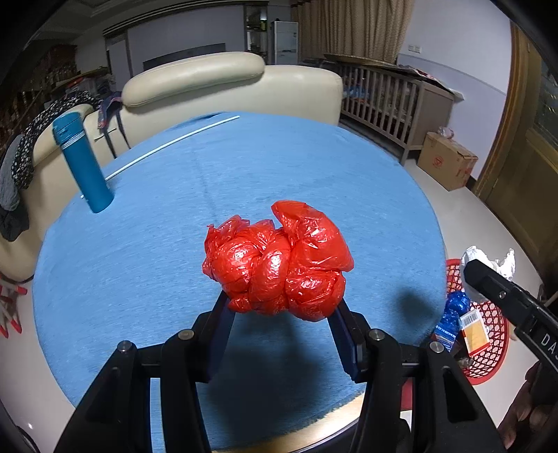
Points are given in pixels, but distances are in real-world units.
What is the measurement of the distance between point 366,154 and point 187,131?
535 mm

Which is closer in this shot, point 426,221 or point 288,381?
point 288,381

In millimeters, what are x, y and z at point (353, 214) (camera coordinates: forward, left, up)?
(310, -115, 37)

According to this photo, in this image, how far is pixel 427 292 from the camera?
0.709 ft

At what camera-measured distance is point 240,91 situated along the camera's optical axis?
629mm

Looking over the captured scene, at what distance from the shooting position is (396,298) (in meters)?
0.215

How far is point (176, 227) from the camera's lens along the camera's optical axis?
0.297m

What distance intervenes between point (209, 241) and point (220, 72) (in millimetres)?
713

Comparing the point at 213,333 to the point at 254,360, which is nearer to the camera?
the point at 213,333

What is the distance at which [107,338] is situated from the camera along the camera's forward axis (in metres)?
0.178

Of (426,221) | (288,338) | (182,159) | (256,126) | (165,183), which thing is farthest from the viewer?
(256,126)

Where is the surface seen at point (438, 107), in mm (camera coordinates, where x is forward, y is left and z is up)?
(1237, -1442, 1183)

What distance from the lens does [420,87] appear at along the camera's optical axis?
108.8cm

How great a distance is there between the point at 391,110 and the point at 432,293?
1.989 metres

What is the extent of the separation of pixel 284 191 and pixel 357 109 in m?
2.244

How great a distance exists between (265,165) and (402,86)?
5.913ft

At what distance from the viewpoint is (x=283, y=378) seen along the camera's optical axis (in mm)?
167

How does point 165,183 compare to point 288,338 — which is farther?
point 165,183

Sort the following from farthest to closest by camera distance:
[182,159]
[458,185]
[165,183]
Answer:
[458,185]
[182,159]
[165,183]

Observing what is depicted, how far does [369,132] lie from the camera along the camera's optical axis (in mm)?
2035

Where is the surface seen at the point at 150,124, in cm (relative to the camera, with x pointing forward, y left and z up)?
(59.0, 45.6, 41.0)

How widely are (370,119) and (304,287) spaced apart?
2.335m

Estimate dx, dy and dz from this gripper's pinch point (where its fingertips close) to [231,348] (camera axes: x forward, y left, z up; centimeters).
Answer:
(5.6, 4.5, -7.3)

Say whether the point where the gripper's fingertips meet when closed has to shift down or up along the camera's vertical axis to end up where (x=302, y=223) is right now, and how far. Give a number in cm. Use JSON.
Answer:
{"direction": "up", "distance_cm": 4.2}

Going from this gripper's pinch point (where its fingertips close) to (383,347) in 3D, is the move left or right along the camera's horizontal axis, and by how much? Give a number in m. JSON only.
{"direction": "right", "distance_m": 0.041}

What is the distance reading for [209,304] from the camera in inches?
8.58

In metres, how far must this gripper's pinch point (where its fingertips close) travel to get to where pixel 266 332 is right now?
0.090
